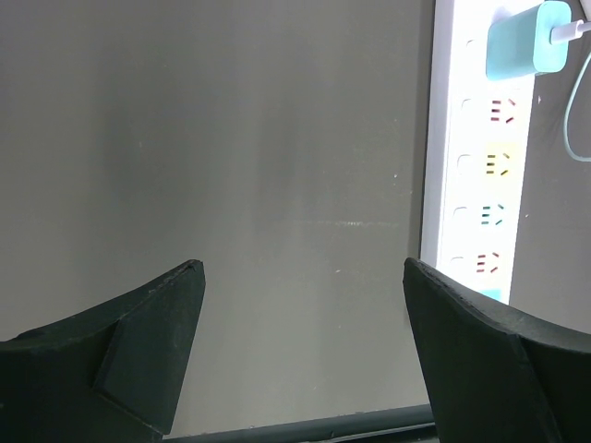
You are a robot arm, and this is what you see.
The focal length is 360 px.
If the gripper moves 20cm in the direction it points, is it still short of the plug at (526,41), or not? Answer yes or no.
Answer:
no
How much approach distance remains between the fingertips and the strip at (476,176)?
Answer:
13.1cm
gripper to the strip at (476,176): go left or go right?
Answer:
right
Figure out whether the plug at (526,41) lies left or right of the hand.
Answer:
right
